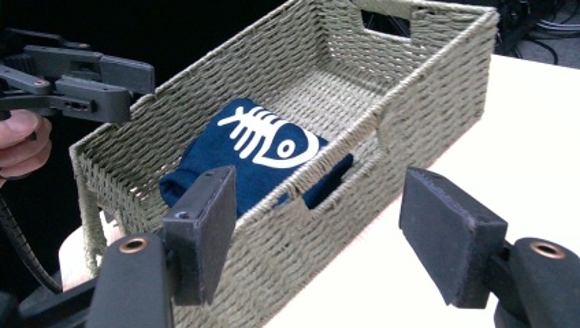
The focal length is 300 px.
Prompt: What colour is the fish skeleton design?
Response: White

Prompt: From the camera, how far is the folded navy cloth @ [256, 153]?
Response: ~33.5 centimetres

Prompt: Give me the direct distance from the spot at [464, 130] to the folded navy cloth @ [256, 153].
Response: ~22.7 centimetres

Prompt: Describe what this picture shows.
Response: A woven basket holding a folded navy cloth with a white fish skeleton design sits on a pale table, with dark gripper jaws in front and a hand near another gripper at the left.

Prompt: Guess how far the spot at [510, 62] is from the lens.
Response: ~37.2 centimetres

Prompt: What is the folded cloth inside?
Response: A woven basket

Prompt: nearer the camera? the spot at [404, 245] or the spot at [305, 84]
Response: the spot at [404, 245]

